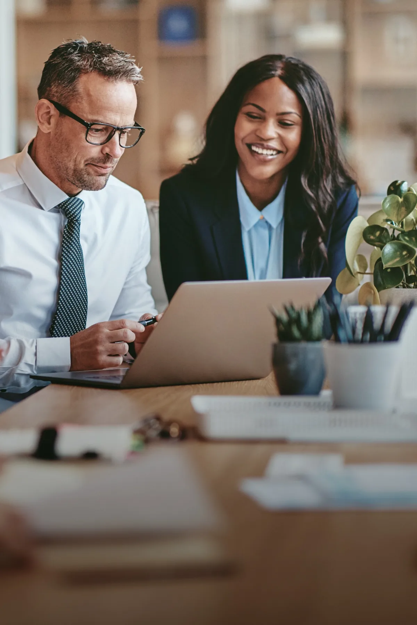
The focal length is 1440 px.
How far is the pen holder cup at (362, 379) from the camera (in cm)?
234.7
